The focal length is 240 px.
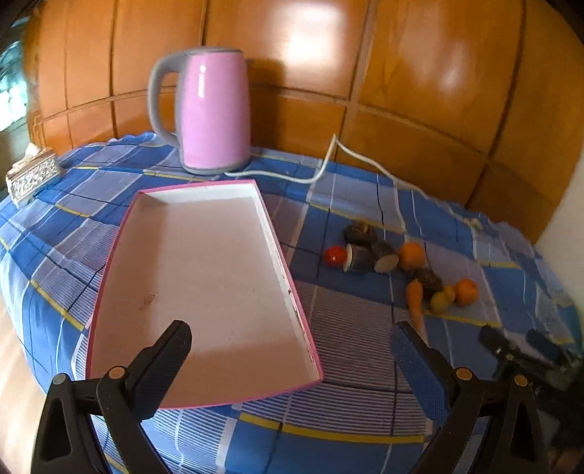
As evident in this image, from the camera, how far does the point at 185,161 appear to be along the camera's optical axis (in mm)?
407

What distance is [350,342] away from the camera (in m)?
0.204

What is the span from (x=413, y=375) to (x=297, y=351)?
12.9 cm

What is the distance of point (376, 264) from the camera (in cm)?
27.8

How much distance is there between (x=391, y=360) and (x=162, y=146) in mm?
662

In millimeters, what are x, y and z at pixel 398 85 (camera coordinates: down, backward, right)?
(-341, -410, 234)

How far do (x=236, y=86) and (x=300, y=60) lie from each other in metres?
0.195

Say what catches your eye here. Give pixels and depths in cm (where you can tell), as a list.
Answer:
- pink tray (114, 253): 21.0 cm
- silver patterned box (32, 176)

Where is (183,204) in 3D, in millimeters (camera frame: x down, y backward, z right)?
(-51, -332, -164)

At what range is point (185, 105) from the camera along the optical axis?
1.108 ft

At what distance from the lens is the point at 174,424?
126 mm

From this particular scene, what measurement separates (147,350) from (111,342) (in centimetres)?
15.0

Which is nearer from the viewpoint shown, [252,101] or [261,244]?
[261,244]

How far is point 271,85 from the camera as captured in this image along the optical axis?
476 mm

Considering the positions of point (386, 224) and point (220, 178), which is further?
point (220, 178)

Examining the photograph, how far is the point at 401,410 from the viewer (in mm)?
150

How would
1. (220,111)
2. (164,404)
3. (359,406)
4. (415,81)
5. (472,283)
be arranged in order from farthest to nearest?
(415,81)
(220,111)
(472,283)
(359,406)
(164,404)

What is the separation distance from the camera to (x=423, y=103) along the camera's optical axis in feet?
1.369
